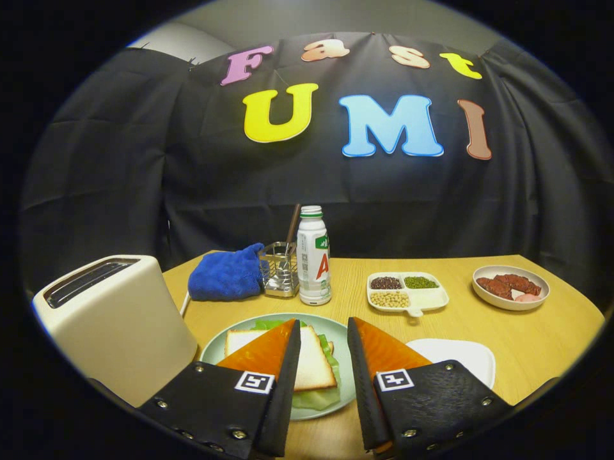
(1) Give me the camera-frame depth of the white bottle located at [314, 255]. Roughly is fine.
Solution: 35 cm.
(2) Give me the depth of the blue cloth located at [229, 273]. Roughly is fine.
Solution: 41 cm.
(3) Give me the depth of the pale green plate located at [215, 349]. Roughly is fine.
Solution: 21 cm.
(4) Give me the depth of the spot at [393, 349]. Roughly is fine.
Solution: 9 cm.
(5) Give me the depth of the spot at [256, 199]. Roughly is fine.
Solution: 76 cm.
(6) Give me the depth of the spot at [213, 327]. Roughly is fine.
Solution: 30 cm.
